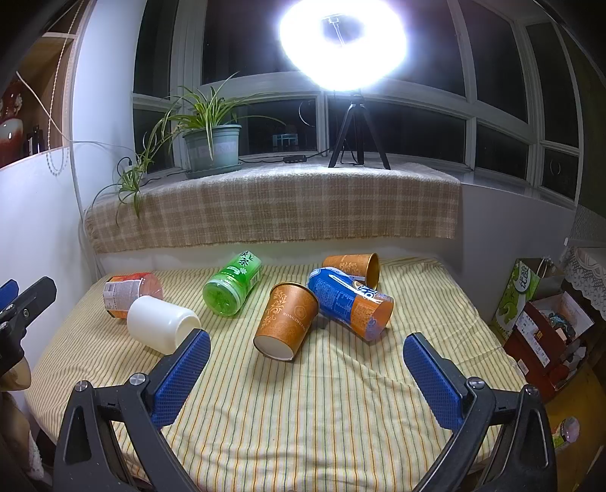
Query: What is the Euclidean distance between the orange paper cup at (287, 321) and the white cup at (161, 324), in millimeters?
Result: 159 mm
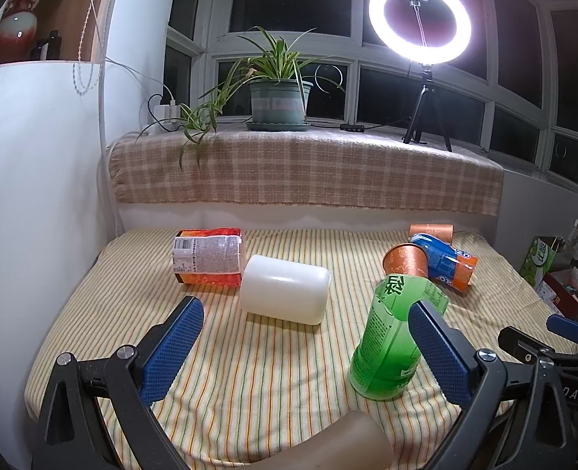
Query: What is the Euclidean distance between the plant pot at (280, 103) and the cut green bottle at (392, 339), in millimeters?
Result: 492 mm
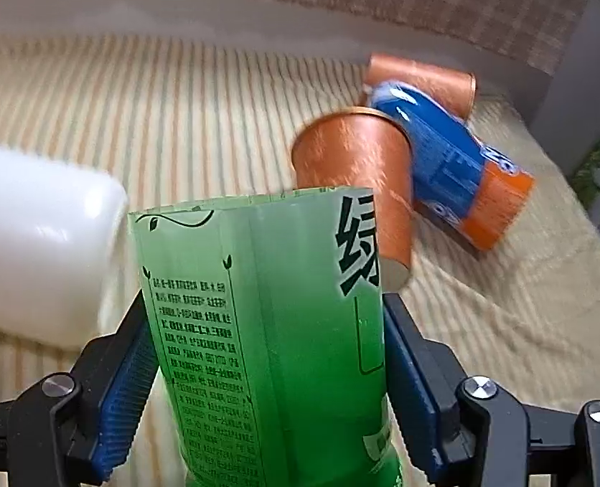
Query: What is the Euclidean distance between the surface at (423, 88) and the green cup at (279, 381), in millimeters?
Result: 283 mm
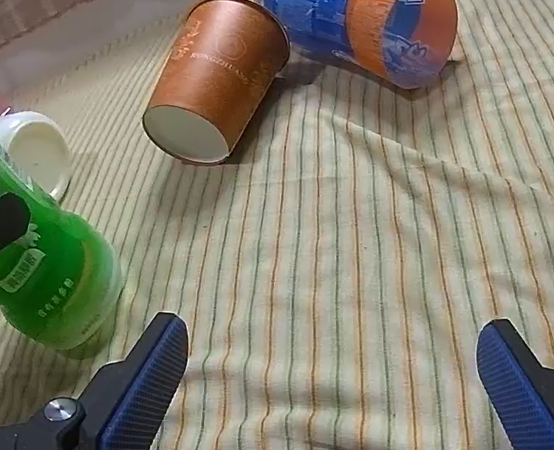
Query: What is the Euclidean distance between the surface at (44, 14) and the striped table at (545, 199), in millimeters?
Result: 502 mm
